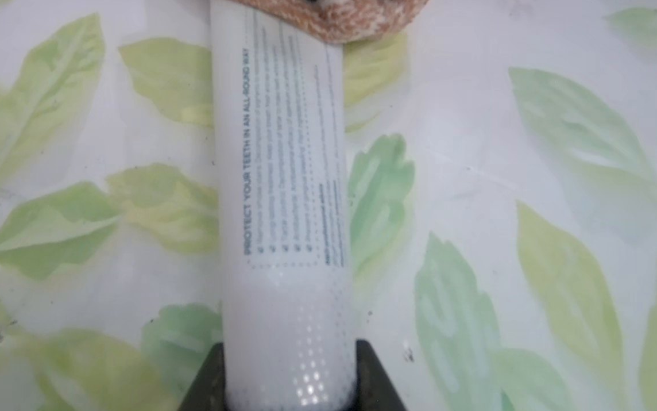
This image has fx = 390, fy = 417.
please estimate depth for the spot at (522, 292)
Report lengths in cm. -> 11.5 centimetres
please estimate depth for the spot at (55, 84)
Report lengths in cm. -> 11.2 centimetres
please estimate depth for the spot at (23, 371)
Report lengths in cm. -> 9.8 centimetres
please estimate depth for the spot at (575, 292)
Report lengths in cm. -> 11.7 centimetres
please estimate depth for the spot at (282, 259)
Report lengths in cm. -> 8.9 centimetres
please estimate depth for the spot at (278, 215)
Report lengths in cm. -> 9.2 centimetres
